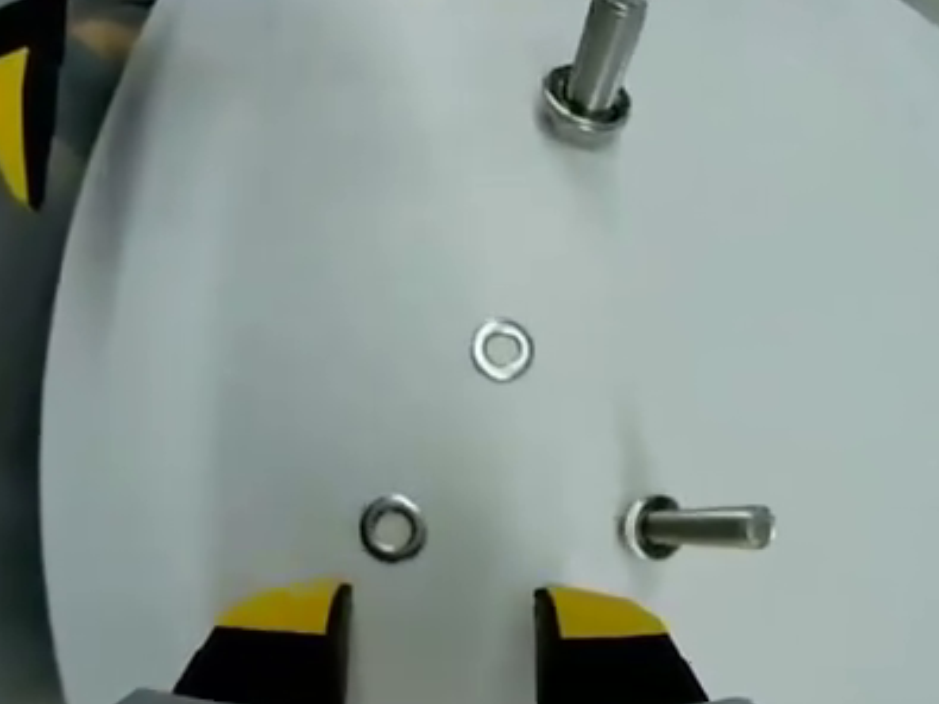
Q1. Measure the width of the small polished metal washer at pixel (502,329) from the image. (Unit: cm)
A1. 1.9 cm

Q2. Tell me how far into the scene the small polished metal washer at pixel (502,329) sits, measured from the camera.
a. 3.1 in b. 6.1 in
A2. b.

